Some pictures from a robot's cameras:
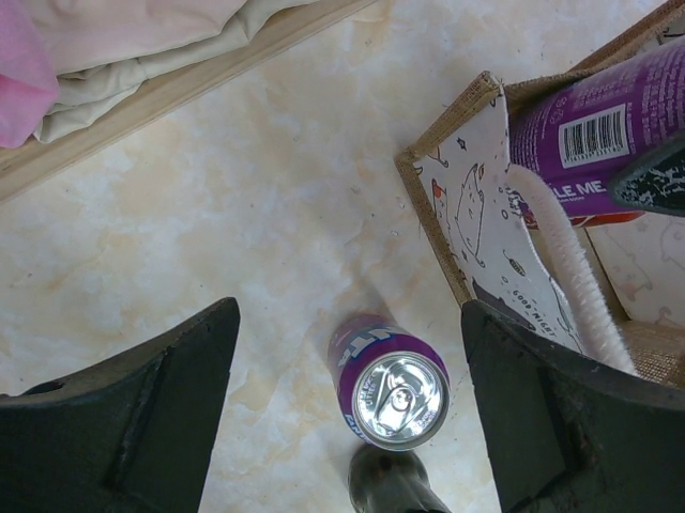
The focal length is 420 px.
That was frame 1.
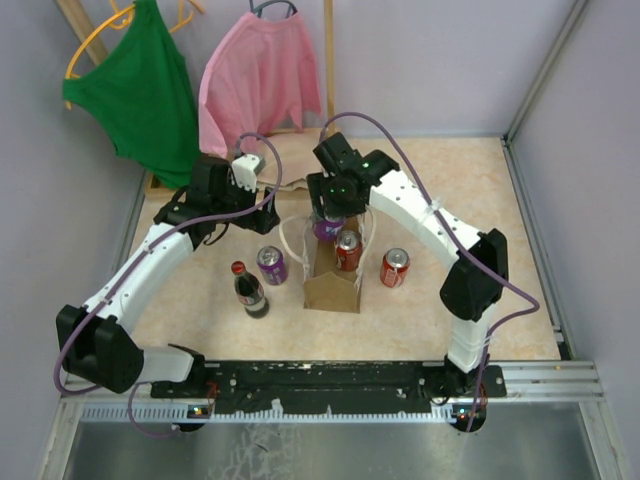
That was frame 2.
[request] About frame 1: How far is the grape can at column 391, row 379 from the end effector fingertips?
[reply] 90 mm, roughly.
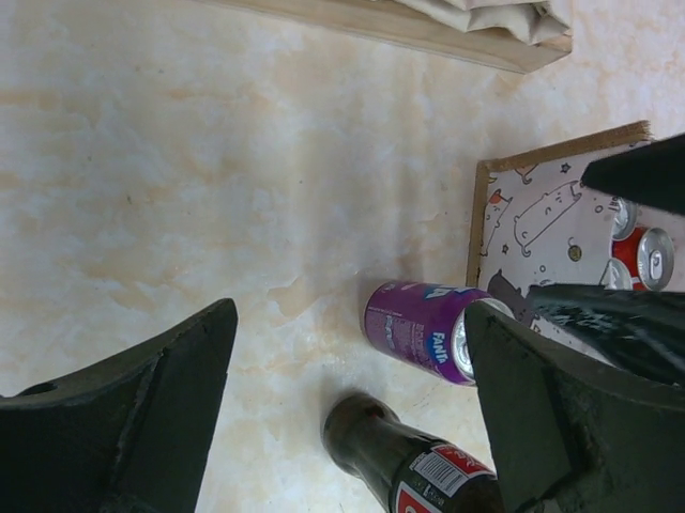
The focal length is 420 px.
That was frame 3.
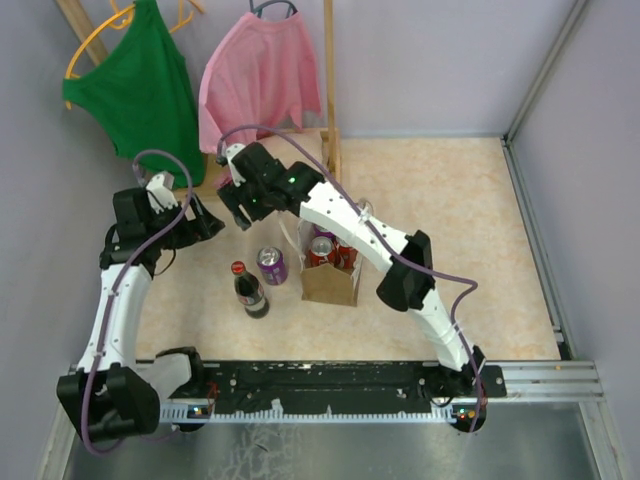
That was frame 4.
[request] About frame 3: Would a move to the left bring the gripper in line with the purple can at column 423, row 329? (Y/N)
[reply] N
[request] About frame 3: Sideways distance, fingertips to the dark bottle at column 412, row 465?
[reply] Looks like 37 mm right.
